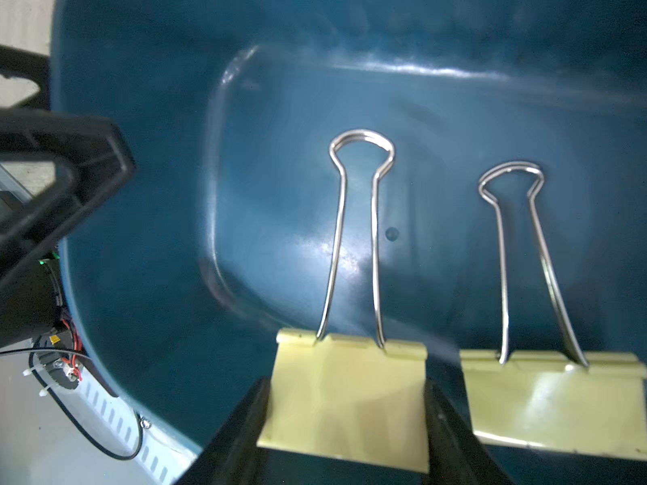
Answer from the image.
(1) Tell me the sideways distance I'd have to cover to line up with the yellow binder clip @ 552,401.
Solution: 67 millimeters right
